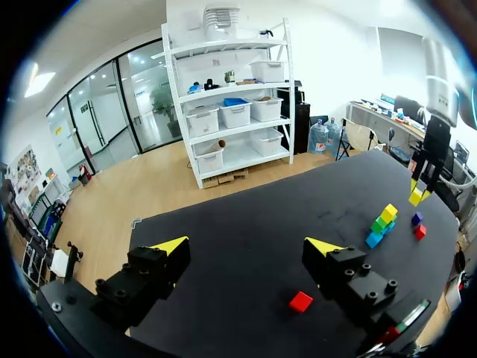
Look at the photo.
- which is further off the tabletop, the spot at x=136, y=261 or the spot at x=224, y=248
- the spot at x=136, y=261
